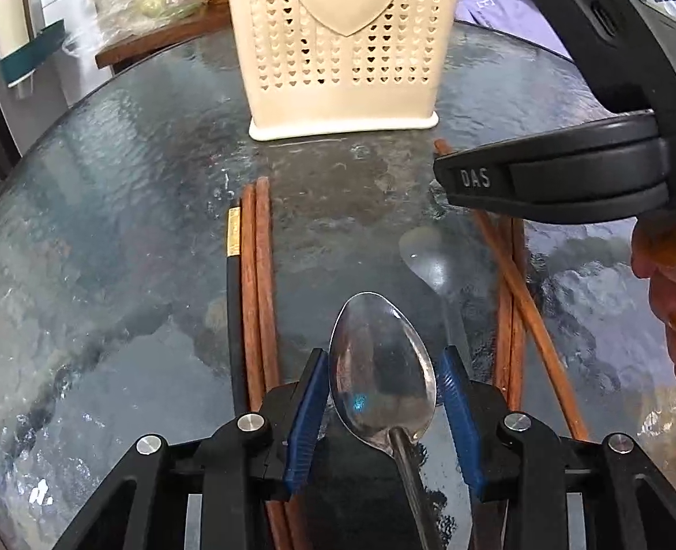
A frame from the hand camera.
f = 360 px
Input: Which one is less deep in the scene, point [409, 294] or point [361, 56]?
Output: Closer: point [409, 294]
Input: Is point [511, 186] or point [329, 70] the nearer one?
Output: Point [511, 186].
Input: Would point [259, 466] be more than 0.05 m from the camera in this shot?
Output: yes
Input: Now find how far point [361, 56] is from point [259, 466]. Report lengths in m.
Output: Close to 0.208 m.
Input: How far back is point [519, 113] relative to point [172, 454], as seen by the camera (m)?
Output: Approximately 0.179 m.
